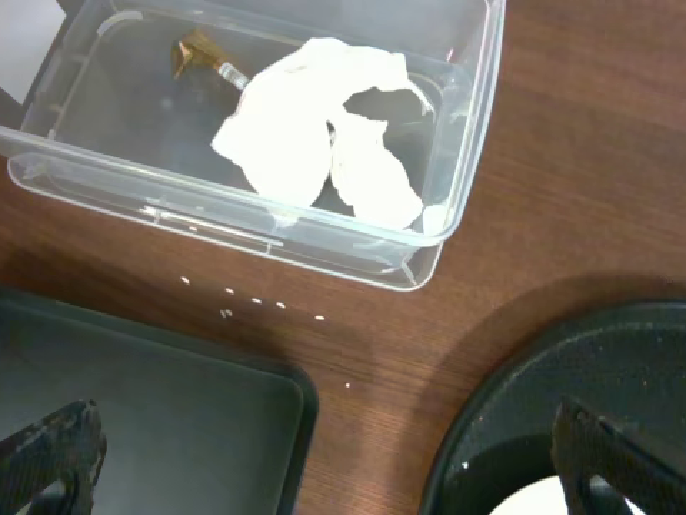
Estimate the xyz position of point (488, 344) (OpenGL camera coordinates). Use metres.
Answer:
(0.102, -0.061, -0.330)

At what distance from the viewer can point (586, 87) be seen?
1.279 feet

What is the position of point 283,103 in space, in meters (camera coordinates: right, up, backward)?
(-0.041, 0.105, -0.315)

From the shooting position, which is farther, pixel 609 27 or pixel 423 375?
pixel 609 27

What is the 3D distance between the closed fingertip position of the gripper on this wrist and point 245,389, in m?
0.233

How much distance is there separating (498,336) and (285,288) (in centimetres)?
15.5

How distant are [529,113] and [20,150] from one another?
37.0cm

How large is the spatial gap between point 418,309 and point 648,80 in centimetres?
28.3

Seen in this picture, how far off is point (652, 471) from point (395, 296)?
268 mm

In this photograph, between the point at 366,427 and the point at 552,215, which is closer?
the point at 366,427

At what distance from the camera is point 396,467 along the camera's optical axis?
0.306m

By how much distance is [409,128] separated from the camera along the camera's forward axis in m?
0.369

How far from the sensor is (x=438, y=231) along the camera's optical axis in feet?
0.819

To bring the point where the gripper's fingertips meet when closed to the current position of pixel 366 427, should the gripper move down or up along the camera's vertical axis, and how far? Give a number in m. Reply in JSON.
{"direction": "down", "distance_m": 0.080}

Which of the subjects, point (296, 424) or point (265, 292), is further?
point (265, 292)

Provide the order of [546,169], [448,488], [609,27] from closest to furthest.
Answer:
[448,488], [546,169], [609,27]

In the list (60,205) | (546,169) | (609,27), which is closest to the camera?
(60,205)

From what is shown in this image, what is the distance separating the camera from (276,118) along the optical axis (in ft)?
1.037

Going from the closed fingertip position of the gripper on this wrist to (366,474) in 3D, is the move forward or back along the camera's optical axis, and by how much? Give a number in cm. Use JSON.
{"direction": "forward", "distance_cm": 20.9}

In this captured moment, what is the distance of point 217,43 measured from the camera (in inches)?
15.09

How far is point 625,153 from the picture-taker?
1.231 feet

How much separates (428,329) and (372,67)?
0.652 ft

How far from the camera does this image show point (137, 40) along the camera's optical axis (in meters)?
0.380

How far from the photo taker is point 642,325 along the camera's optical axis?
1.093 ft

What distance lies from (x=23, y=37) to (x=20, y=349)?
0.220 meters

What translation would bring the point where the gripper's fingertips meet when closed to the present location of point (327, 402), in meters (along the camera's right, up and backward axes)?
(-0.007, -0.064, -0.219)

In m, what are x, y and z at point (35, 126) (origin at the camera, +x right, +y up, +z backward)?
(-0.236, 0.100, -0.347)
